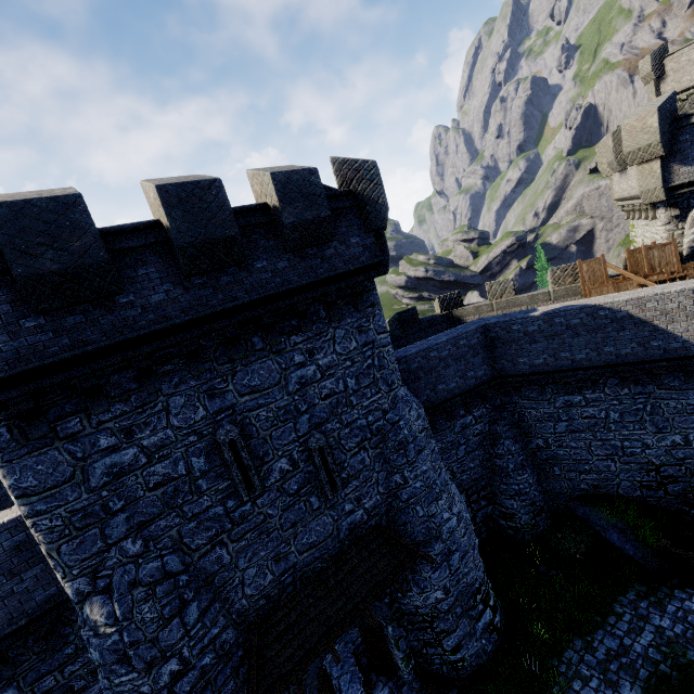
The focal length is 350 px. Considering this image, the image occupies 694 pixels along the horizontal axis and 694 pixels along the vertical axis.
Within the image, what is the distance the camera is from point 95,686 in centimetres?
997

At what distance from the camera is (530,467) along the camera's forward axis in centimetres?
1638

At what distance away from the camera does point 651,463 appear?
14844 millimetres

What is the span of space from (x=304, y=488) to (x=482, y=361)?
973cm

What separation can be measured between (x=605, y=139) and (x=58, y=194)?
22540 mm

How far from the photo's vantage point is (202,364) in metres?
8.11

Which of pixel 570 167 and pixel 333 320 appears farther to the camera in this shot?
pixel 570 167

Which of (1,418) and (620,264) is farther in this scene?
(620,264)

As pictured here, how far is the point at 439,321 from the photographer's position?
63.7 ft

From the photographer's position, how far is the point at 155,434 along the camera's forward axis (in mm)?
7754

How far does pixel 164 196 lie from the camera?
685cm

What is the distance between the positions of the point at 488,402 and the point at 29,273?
1628 cm

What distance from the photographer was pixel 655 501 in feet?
50.1

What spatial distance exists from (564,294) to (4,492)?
77.7 ft

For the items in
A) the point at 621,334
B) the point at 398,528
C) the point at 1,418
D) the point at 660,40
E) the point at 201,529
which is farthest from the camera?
the point at 660,40

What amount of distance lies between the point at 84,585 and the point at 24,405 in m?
3.94

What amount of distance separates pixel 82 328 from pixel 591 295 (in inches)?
748

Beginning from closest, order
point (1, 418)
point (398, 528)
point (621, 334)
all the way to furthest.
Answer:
1. point (1, 418)
2. point (398, 528)
3. point (621, 334)

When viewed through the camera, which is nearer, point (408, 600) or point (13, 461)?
point (13, 461)

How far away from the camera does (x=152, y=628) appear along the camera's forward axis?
7.34 metres

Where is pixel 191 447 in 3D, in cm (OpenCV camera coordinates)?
(-366, 236, 817)

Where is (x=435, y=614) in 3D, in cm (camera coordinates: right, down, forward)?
(304, 919, 1193)

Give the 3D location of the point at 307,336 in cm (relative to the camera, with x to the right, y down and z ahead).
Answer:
(-112, -29, 978)
